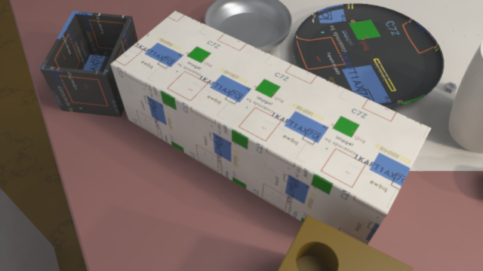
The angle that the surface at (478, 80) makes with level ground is 88 degrees.
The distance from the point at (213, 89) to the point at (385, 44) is 22.4 centimeters.
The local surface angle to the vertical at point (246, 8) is 55 degrees.
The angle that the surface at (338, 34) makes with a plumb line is 90 degrees.
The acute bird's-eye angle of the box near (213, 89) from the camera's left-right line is 34 degrees.
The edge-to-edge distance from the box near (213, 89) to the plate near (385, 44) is 4.0 centimeters.
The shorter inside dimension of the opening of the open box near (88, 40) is 5.0 centimeters.
